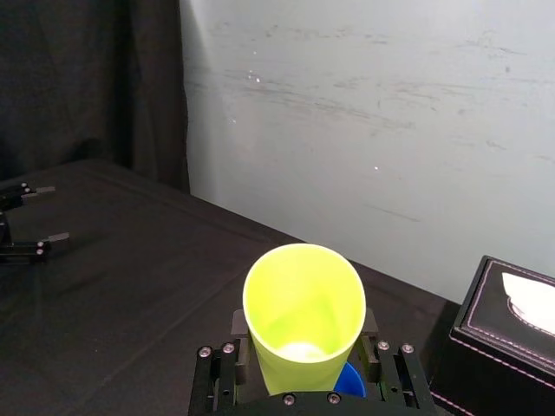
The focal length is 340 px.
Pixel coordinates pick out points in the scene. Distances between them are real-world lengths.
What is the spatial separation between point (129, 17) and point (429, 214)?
2.519 feet

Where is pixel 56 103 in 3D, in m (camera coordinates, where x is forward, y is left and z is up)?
(0.733, 0.486, 0.238)

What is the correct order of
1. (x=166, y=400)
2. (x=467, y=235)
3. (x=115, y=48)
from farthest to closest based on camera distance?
1. (x=115, y=48)
2. (x=467, y=235)
3. (x=166, y=400)

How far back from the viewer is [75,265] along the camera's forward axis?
18.84 inches

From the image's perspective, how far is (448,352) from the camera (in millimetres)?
283

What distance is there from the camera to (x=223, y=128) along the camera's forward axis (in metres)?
0.929

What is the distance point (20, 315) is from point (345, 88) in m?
0.633

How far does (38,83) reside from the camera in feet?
2.295

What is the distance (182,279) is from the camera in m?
0.459

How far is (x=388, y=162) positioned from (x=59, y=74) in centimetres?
70.5

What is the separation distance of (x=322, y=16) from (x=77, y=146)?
61.7 centimetres

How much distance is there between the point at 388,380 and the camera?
143 mm

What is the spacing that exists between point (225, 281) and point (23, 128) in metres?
0.609

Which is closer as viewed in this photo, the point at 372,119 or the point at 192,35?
the point at 372,119

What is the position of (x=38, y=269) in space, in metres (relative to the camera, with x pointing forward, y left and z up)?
(0.471, 0.338, -0.078)

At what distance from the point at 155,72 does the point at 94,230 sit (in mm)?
434

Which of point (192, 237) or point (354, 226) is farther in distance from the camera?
point (354, 226)

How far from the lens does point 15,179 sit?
723 millimetres

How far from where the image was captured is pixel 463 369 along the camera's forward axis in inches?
11.04

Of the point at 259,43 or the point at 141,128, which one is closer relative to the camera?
the point at 259,43

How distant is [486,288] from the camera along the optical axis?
31.3 cm

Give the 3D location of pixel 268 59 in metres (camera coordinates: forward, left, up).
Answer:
(0.755, 0.028, 0.342)

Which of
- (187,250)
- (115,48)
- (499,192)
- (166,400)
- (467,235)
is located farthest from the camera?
(115,48)
